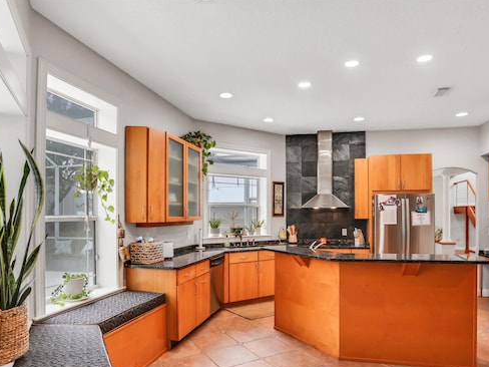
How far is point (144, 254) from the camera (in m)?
3.43
